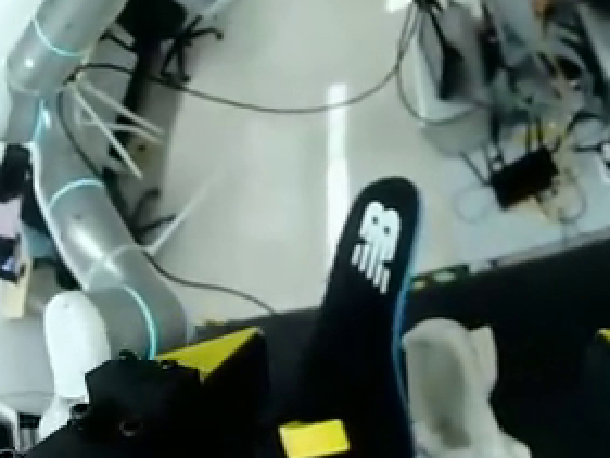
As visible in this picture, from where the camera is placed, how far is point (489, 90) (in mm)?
1122

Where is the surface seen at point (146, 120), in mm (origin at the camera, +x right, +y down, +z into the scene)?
(-1198, -736, 3180)

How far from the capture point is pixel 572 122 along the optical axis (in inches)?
43.38

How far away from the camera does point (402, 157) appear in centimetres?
165.9

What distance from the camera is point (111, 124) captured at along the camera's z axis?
3107 mm

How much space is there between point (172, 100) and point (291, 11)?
3.801 ft

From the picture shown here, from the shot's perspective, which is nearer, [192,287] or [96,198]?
[96,198]

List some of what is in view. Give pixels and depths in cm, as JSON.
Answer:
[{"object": "insole", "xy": [370, 372], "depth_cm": 27.6}, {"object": "shoe", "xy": [465, 446], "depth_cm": 42.5}]

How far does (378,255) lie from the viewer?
0.29 m

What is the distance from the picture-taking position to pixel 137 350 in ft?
1.48

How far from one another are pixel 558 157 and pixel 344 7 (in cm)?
157.4

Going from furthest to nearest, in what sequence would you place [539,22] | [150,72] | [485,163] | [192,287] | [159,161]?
[150,72] → [159,161] → [192,287] → [485,163] → [539,22]

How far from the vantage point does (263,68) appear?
8.292 ft

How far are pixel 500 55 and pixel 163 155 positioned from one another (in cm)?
239.0

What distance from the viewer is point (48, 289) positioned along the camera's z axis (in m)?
2.70

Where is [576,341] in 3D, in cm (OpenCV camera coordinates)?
(30.9, 14.6, 46.4)

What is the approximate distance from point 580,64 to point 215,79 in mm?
2336

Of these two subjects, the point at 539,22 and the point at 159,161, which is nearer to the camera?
the point at 539,22
